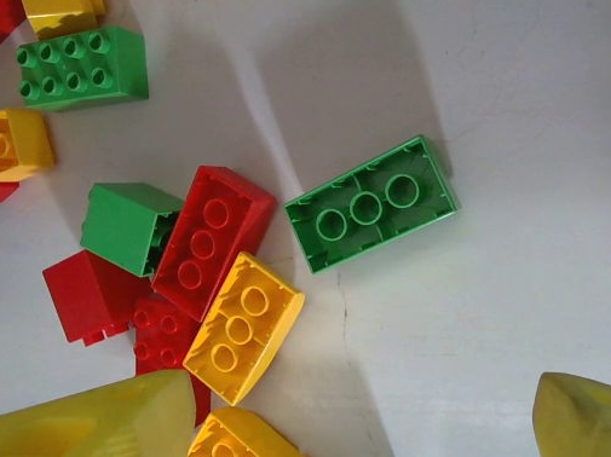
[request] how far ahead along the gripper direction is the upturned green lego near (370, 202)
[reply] ~10 cm
